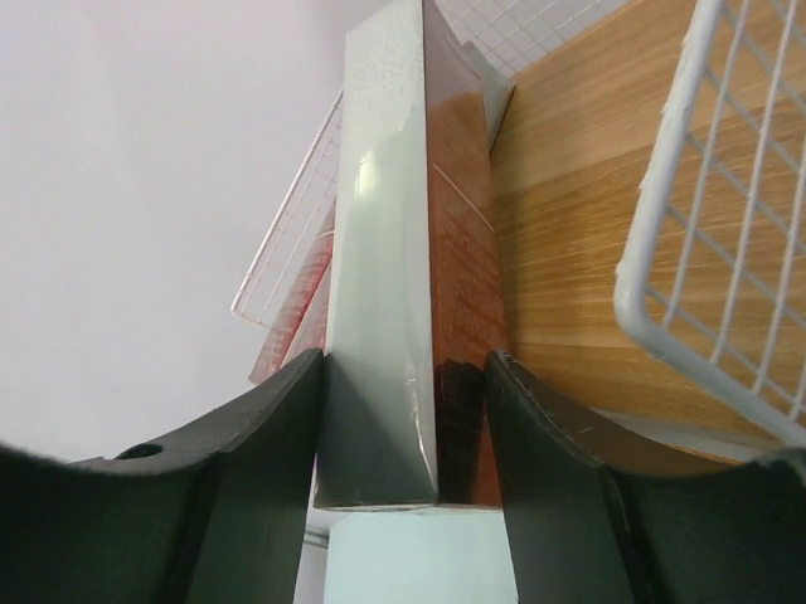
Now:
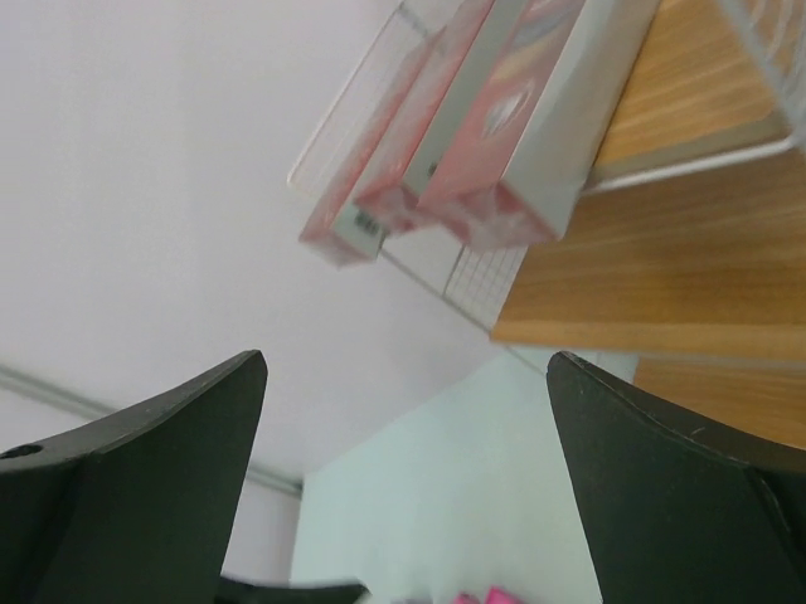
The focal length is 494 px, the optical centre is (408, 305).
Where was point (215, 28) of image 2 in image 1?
[165, 120]
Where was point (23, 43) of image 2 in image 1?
out of view
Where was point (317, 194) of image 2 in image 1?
[272, 323]
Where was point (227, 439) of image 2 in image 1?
on the gripper
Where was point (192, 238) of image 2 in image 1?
[176, 325]
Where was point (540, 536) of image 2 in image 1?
out of view
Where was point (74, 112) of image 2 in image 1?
[35, 218]
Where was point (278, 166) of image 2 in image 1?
[254, 250]
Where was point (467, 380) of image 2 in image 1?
hidden
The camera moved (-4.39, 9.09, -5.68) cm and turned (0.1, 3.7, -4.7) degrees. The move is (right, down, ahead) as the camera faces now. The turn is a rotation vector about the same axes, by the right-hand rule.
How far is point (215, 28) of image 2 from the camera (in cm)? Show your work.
In image 1: (165, 120)
Lens distortion: small
Corrected for the turn = (165, 120) rotated by (-0.1, -3.7, 4.7) degrees = (141, 93)
Parallax in x = 141 - 215 = -74 px
Pixels from centre = 141 - 408 = -267 px
Depth = (focal length * move right - pixels from centre * move ahead) / parallax = (494 * (-4.39) - (-267) * (-5.68)) / (-74) = (-2168.66 - 1516.56) / (-74) = -3685.22 / (-74) = 49.8 cm
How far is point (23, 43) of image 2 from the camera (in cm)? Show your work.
In image 1: out of view, so can't triangulate
Depth ~ 49.4 cm
